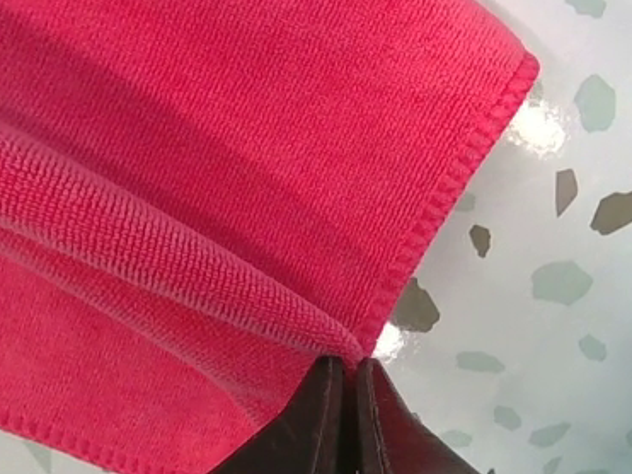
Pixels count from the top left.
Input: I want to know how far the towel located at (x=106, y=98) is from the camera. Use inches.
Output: around 6.6 inches
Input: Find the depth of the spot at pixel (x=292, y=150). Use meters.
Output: around 0.174 meters
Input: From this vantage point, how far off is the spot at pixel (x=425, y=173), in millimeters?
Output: around 174 millimeters
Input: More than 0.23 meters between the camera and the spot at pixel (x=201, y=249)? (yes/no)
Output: no
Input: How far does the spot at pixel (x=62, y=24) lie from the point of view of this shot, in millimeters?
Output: around 165 millimeters
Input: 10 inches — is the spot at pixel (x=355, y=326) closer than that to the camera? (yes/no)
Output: yes
